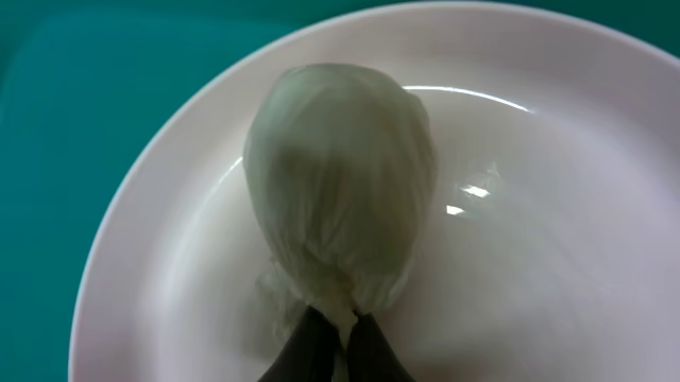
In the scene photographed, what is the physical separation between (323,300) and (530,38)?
84 millimetres

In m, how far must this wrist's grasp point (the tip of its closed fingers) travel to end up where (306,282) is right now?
0.012

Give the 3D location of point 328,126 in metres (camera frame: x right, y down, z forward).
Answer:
(-0.002, -0.017, 0.094)

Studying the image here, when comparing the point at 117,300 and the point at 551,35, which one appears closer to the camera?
the point at 551,35

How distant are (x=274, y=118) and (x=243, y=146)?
0.044 ft

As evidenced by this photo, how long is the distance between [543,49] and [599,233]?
49 mm

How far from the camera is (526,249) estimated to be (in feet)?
0.303

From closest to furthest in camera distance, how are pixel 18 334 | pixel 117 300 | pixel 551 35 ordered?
pixel 551 35 → pixel 117 300 → pixel 18 334

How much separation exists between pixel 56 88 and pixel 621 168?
17.3 cm

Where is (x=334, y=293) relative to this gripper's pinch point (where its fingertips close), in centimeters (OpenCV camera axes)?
(-0.1, -0.6, 0.2)

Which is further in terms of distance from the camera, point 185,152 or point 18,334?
point 18,334

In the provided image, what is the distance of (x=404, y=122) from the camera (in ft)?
0.312

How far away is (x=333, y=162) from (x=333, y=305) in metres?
0.039

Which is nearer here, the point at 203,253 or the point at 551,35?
the point at 551,35

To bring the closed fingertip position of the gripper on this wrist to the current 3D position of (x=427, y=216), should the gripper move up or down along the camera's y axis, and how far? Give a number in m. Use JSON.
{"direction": "up", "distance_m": 0.027}

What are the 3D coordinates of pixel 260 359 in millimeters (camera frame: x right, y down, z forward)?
(-22, 50, 100)

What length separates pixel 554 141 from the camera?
0.089m

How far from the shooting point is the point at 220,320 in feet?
0.335

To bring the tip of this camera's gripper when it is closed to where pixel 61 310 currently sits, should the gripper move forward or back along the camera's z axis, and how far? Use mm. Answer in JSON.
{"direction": "forward", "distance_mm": 21}

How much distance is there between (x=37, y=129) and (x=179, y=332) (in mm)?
87

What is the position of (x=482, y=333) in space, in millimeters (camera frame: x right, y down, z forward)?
(40, 39, 93)

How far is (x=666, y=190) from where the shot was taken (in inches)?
3.22

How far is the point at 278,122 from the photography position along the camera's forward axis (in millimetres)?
95

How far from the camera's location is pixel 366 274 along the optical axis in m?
0.096

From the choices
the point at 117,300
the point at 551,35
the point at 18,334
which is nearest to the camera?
the point at 551,35

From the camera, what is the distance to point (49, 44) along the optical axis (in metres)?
0.118

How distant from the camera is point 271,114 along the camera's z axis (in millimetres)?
96
